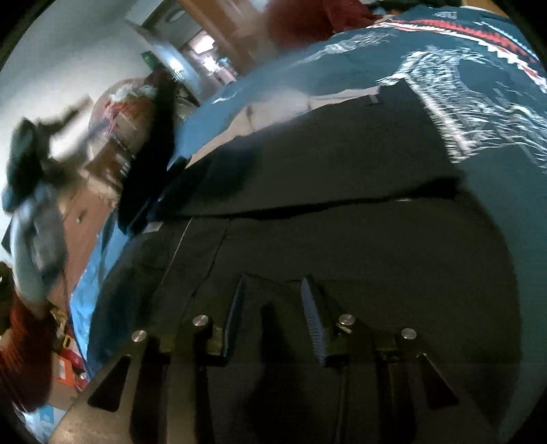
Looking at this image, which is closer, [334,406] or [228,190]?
[334,406]

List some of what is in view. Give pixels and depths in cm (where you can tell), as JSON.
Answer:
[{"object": "floor", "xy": [84, 239]}, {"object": "blue patterned bedspread", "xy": [478, 68]}, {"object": "large dark garment", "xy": [342, 177], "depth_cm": 15.6}, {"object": "red sleeve", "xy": [20, 358]}]

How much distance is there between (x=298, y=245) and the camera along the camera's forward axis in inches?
5.74

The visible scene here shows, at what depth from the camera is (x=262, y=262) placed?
152 mm

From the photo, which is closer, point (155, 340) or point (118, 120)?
point (155, 340)

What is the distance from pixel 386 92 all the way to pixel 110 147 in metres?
2.141

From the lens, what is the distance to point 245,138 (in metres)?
0.312

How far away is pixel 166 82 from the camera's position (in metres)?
1.692

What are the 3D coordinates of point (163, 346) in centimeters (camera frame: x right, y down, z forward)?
(-4.3, 4.6, 6.5)

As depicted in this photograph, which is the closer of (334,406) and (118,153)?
(334,406)

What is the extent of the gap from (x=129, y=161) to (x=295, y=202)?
2.002 m

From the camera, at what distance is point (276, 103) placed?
0.348m

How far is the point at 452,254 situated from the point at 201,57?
287.9 cm

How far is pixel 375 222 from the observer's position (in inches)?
4.82

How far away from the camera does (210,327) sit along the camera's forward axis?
0.075 meters

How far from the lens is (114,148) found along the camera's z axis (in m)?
1.439

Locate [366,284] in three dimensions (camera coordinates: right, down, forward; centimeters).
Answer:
(5.1, 3.0, 10.5)

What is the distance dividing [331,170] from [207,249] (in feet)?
0.435
